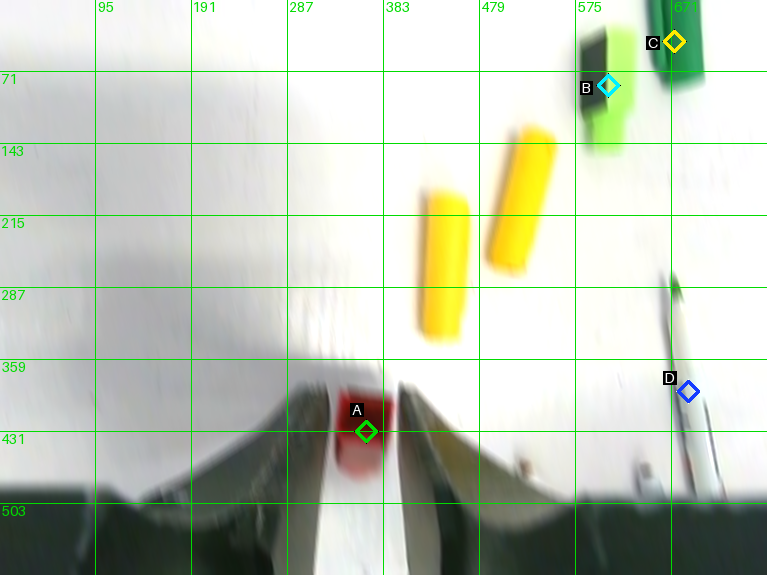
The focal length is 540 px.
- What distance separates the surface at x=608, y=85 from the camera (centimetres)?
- Approx. 16.2 centimeters
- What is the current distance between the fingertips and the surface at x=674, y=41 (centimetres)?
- Approx. 15.5 centimeters
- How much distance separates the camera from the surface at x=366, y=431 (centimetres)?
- Approx. 13.8 centimeters
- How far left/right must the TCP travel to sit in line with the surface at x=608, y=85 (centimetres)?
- Right: 7.5 centimeters
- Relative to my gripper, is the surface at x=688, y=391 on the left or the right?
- Right
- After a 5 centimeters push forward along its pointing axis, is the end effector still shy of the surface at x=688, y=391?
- No
